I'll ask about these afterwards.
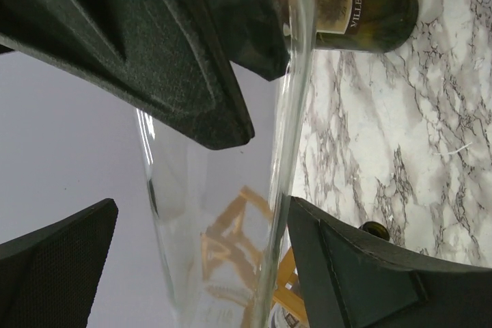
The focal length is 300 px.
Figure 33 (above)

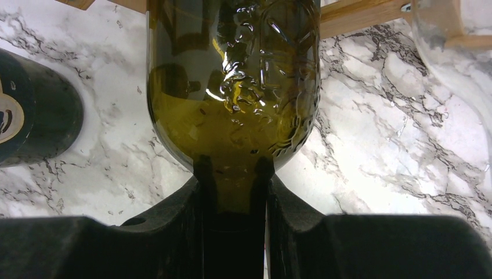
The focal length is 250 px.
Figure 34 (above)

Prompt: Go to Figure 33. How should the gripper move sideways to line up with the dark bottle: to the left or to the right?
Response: Right

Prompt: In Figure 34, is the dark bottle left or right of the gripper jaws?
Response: Left

